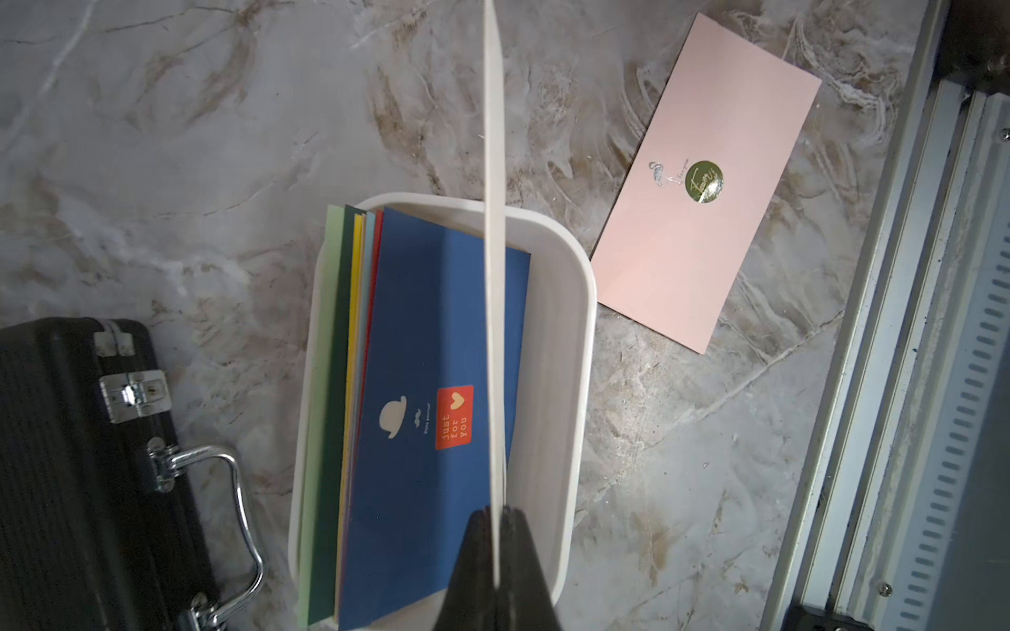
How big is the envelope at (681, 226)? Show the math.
Real size ≈ 22.1 cm
Edges: (640, 323), (759, 48)
Size in the image = √((759 - 640)² + (323 - 48)²) = 300 px
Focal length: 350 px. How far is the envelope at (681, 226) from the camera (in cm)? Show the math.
Depth = focal length · real size / size in the image = 350 · 22.1 / 300 = 25.8 cm
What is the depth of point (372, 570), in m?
0.20
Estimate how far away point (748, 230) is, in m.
0.28
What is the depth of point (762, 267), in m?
0.28
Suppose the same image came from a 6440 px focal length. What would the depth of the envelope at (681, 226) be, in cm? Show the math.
Depth = focal length · real size / size in the image = 6440 · 22.1 / 300 = 474.4 cm
